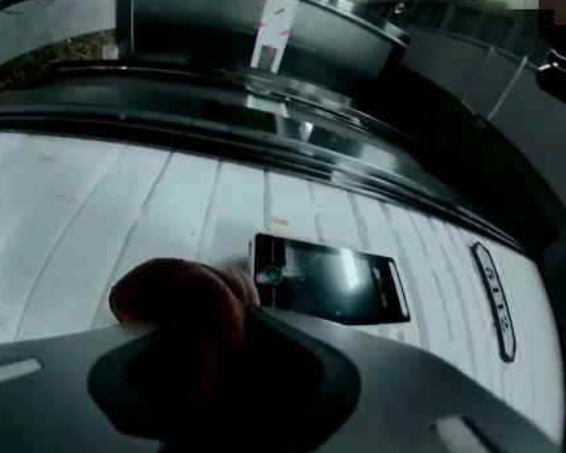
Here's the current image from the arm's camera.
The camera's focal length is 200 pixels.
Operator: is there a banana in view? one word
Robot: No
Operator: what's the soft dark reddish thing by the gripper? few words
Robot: a fuzzy, cloth-like item
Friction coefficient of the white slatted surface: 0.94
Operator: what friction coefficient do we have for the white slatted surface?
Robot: The white slatted surface's friction coefficient is 0.94.
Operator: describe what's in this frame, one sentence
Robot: A wrist-camera view of a gripper at a fuzzy dark red item, over a white slatted surface with a black rectangular device and a narrow black strip with light markings on it.
Operator: From the camera, how far is the cloth at 185,307?
Robot: 0.083 m
Operator: Does point 360,311 or point 194,106 sit farther from the camera?
Robot: point 194,106
Operator: distance from the cloth at 185,307 to point 202,127?
Robot: 0.202 m
Operator: Find the distance between point 304,154 and the camera.
Robot: 0.250 m
